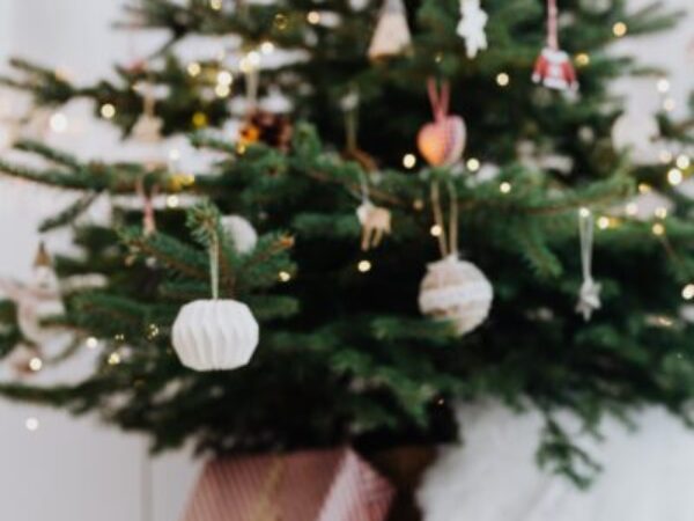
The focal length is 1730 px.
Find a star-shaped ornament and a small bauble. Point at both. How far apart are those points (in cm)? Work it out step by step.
Star-shaped ornament: pixel (589, 299), depth ≈ 186.9 cm
Small bauble: pixel (215, 335), depth ≈ 157.4 cm
Difference across the image ≈ 38.3 cm
Depth difference = 186.9 - 157.4 = 29.5 cm
Total distance = √(difference across the image² + depth difference²) = √(38.3² + 29.5²) = 48.3 cm
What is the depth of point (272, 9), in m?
2.060
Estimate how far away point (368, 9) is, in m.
2.107
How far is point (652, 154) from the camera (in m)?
2.017
